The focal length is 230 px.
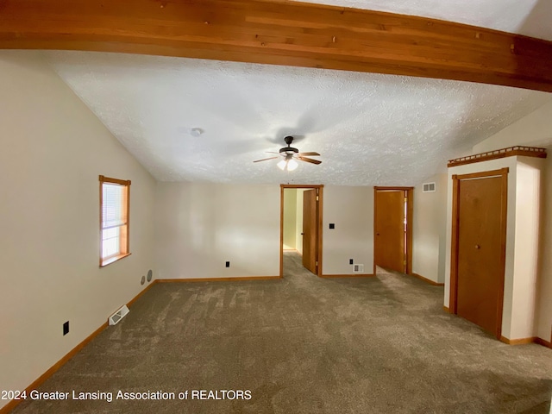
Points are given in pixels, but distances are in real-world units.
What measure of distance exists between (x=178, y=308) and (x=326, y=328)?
216 cm

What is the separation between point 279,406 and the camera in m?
1.75

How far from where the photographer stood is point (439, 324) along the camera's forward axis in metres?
2.99

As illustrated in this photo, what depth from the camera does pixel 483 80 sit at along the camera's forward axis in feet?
5.64

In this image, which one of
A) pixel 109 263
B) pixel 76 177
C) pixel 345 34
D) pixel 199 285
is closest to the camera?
pixel 345 34

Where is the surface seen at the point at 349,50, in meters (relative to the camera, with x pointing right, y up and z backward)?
(0.47, 1.00, -1.45)

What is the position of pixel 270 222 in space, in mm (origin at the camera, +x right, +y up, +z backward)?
(-120, -342, -4883)

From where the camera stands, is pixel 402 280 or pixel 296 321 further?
pixel 402 280

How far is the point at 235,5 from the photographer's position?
1396 millimetres

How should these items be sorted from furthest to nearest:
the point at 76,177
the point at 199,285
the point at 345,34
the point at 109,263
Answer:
the point at 199,285
the point at 109,263
the point at 76,177
the point at 345,34

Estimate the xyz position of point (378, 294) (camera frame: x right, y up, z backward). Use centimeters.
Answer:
(179, -154, -400)

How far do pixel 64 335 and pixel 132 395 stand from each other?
992mm

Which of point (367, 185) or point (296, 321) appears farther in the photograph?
point (367, 185)

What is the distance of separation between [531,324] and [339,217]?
10.1 ft

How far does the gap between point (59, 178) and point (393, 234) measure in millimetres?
5995

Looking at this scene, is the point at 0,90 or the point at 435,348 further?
the point at 435,348

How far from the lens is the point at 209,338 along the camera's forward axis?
264 cm

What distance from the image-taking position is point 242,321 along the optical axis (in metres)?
3.04

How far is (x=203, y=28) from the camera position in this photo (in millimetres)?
1352

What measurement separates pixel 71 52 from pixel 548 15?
3464 mm

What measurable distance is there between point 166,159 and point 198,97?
5.70ft

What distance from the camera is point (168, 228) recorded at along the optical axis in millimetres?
4598

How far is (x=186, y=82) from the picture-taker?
6.85 feet
